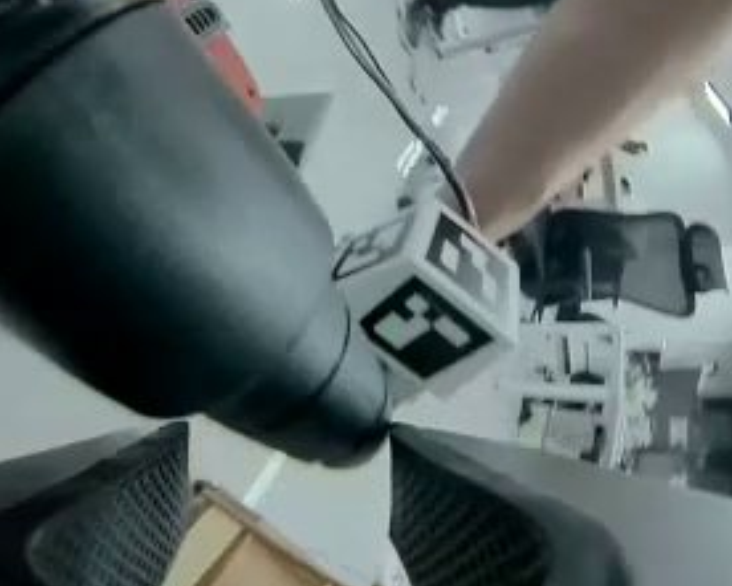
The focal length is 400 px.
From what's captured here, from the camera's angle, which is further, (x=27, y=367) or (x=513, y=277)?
(x=27, y=367)

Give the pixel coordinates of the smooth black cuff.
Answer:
(131,210)

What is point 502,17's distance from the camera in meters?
2.949

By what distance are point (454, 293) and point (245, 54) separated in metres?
0.961

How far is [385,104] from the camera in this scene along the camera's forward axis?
1.416m

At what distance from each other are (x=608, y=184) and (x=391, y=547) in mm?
1706

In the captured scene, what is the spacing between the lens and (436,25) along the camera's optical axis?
5.990 ft

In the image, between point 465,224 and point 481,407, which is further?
point 481,407

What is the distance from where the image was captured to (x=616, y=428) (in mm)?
2369

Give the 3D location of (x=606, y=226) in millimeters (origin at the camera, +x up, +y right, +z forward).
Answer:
(244, 994, 1576)

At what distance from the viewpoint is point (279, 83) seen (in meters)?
0.967

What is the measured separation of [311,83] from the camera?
1.072 metres

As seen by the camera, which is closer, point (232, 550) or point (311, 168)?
point (232, 550)

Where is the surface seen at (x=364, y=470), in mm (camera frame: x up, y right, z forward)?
(-590, 8, 1321)

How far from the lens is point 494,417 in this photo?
8.233 ft

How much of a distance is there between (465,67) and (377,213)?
1.480 meters

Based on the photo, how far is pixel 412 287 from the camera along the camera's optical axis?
18.5 centimetres

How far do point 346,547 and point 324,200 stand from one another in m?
1.118
